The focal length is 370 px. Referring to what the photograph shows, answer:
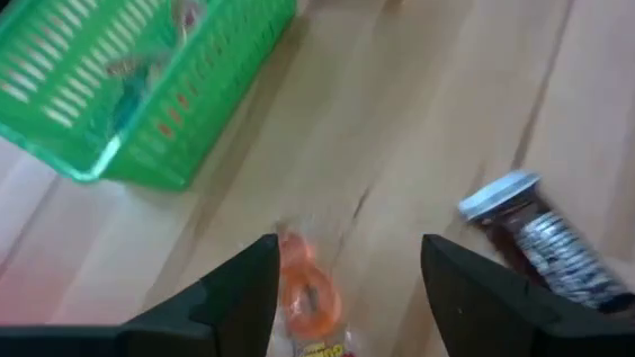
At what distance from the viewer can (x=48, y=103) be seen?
197 millimetres

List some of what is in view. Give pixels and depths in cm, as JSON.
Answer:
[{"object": "orange candy", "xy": [310, 301], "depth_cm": 14.7}]

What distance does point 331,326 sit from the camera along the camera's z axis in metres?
0.14

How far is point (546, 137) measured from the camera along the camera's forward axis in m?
0.15

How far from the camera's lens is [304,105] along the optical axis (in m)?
0.19

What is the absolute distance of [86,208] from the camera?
19.5 cm

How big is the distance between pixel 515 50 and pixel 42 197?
0.26 m

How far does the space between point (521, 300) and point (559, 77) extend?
0.13m

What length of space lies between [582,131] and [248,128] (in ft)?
0.49

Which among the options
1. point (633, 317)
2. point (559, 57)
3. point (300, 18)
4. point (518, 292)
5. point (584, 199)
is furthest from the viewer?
point (300, 18)

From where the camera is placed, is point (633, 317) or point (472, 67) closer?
point (633, 317)

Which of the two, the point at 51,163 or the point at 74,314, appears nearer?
the point at 51,163

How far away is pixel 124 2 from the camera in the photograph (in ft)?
0.70

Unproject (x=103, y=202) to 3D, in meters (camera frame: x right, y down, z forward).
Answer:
(-0.115, 0.013, 0.194)

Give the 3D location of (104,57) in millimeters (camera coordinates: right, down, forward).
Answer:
(-124, -70, 212)

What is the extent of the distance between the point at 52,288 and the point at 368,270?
0.523 feet

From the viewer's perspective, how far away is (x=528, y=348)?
2.35 inches

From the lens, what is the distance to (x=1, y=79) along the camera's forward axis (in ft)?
0.59
